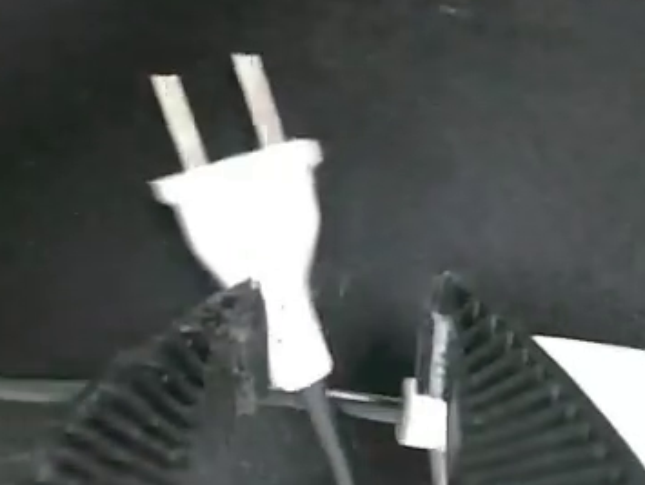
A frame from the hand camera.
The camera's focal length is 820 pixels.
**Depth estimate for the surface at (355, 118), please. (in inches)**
5.3 inches

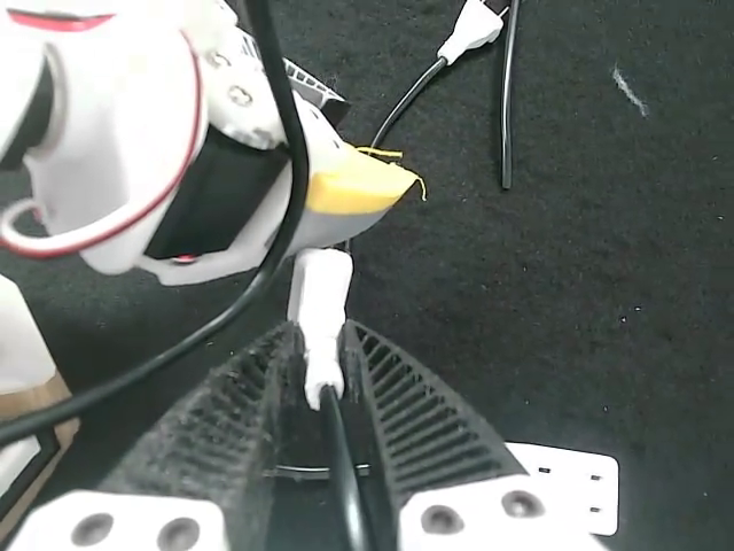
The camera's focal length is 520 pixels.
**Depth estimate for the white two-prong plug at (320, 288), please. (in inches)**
5.3 inches

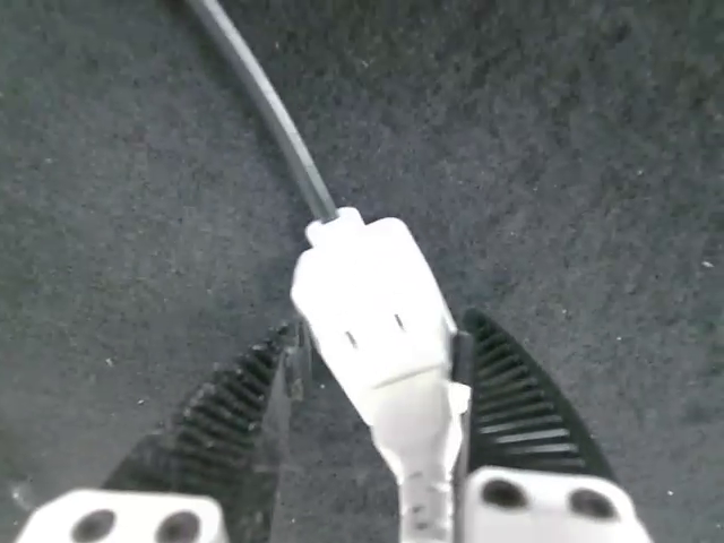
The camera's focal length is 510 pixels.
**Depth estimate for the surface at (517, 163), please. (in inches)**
4.7 inches

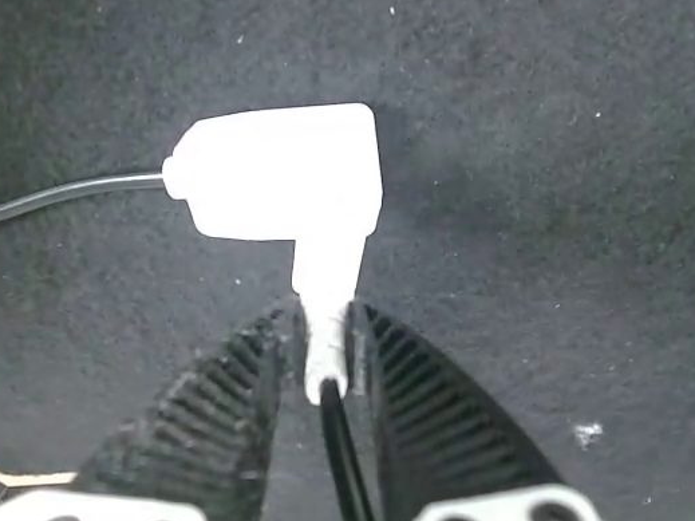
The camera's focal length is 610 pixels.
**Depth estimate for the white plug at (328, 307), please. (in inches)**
5.4 inches

